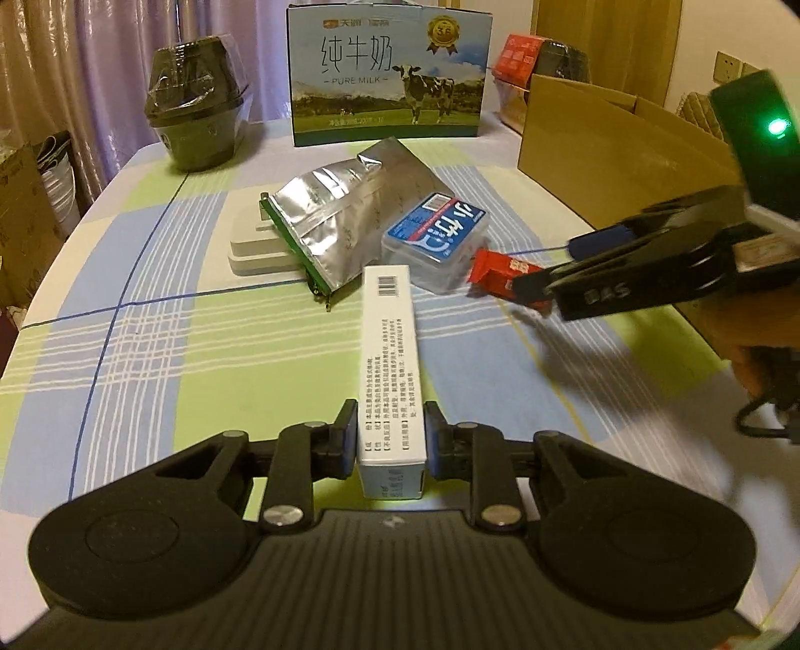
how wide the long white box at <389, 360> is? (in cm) It's about 2.5cm across.
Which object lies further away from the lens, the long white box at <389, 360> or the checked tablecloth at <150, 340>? The checked tablecloth, by depth.
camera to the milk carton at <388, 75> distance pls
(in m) 0.417m or so.
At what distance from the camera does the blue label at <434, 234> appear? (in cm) That's 25.9cm.
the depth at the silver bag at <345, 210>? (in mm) About 258mm from the camera.
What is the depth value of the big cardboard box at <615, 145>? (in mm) Its depth is about 273mm.
